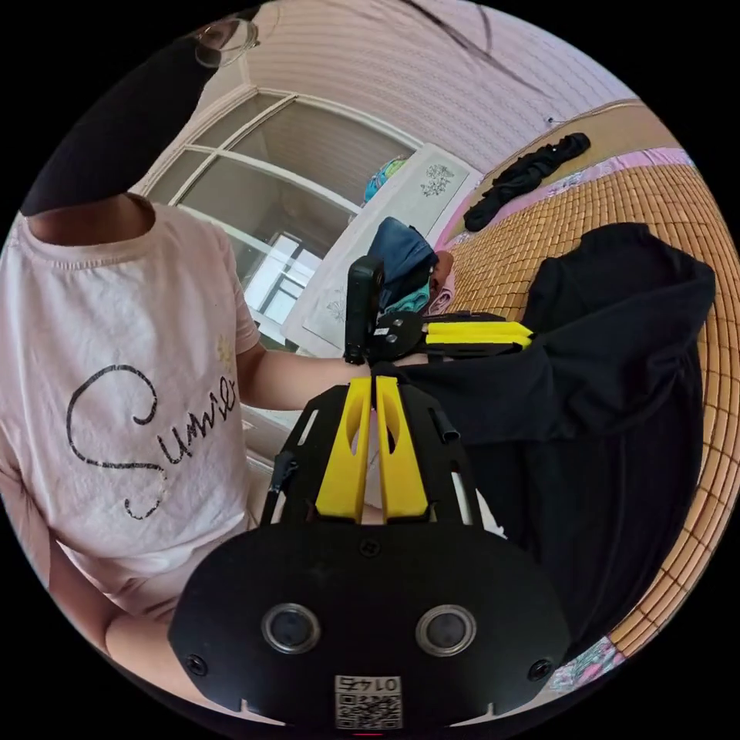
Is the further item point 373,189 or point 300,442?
point 373,189

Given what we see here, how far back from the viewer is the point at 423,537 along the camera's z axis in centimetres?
4.4

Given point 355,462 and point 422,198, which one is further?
point 422,198

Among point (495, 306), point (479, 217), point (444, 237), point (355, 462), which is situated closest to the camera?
point (355, 462)

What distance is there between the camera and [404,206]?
95.8 cm

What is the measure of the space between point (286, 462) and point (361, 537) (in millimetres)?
38

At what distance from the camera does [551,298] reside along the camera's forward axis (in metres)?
0.24

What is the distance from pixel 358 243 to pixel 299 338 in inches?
22.24

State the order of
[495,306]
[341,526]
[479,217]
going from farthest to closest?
1. [479,217]
2. [495,306]
3. [341,526]

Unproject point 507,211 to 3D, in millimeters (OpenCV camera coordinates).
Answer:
(454, -550, 505)

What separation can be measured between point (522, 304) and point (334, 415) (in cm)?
39.5

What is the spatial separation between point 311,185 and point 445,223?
2.594 feet

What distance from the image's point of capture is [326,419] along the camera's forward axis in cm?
8.9

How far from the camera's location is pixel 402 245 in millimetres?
518

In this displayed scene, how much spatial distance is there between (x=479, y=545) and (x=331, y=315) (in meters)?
1.05

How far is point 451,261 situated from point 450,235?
0.45 metres

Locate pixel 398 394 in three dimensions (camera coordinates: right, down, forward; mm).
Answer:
(13, 8, 103)

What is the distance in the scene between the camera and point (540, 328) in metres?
0.25

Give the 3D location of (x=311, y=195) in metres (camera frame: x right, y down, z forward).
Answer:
(-0.361, -1.077, 0.986)

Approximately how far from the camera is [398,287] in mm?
580

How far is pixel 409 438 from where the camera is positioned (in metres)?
0.08

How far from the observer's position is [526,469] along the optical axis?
179mm

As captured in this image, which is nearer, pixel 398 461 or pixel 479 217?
pixel 398 461
